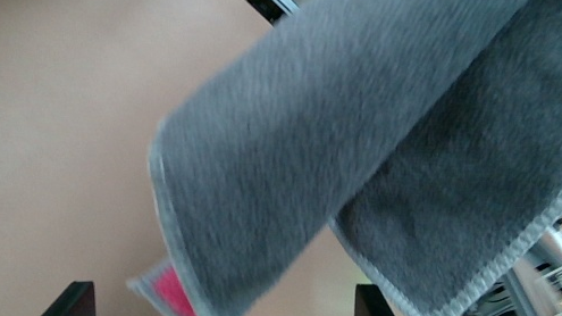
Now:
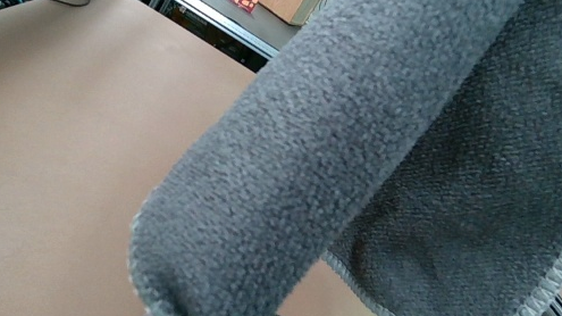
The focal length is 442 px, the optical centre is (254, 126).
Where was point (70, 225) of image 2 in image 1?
[83, 142]
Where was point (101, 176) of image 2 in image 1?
[117, 103]
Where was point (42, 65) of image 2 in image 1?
out of view
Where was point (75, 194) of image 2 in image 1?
[91, 115]
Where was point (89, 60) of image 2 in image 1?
out of view
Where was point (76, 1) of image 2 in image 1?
out of view
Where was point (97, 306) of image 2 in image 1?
[96, 217]
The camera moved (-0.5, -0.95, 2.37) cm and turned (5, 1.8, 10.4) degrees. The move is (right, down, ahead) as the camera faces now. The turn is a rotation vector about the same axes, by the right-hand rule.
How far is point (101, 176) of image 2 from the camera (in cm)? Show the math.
In image 1: (117, 103)
Lens distortion: small
Corrected for the turn = (117, 103) rotated by (-5, -1.8, -10.4) degrees = (103, 168)
Parallax in y = 168 - 176 = -8 px, too small to triangulate
Depth by eye ≈ 61.4 cm
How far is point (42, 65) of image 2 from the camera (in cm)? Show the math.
In image 1: out of view, so can't triangulate
Depth by eye ≈ 77.1 cm
